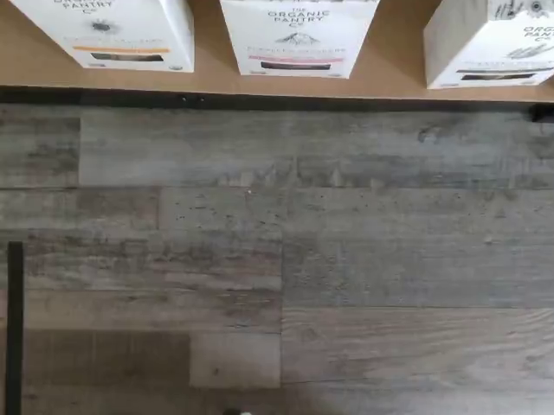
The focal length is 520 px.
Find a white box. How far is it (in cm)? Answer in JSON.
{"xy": [287, 38], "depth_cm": 45.6}
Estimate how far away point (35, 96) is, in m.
0.62
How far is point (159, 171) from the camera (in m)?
0.64
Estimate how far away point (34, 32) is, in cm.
57.1
